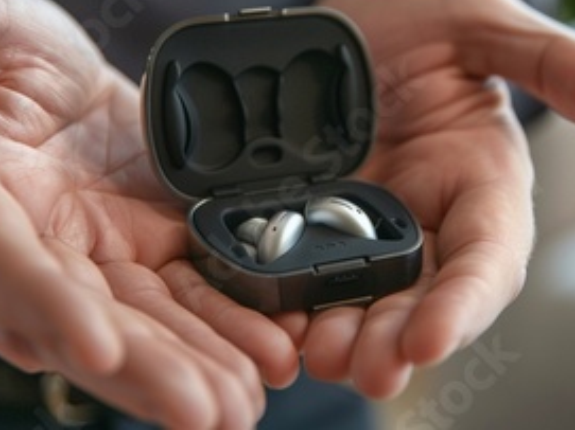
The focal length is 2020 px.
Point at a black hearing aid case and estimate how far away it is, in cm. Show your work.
Position in the image: (274, 153)
Endpoints: (211, 18), (346, 303)
Span in pixels = √((346 − 211)² + (303 − 18)²) = 315 px
True span ≈ 10.2 cm
Depth = focal length × true span ÷ span in pixels = 2020 × 10.2 ÷ 315 = 65.4 cm
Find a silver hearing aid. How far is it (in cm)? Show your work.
Position in the image: (340, 217)
Endpoints: (308, 204), (376, 231)
Span in pixels = √((376 − 308)² + (231 − 204)²) = 73 px
True span ≈ 2.3 cm
Depth = focal length × true span ÷ span in pixels = 2020 × 2.3 ÷ 73 = 63.6 cm
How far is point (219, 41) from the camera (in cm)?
64.4
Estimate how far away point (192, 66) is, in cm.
64.2
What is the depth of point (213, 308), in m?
0.557
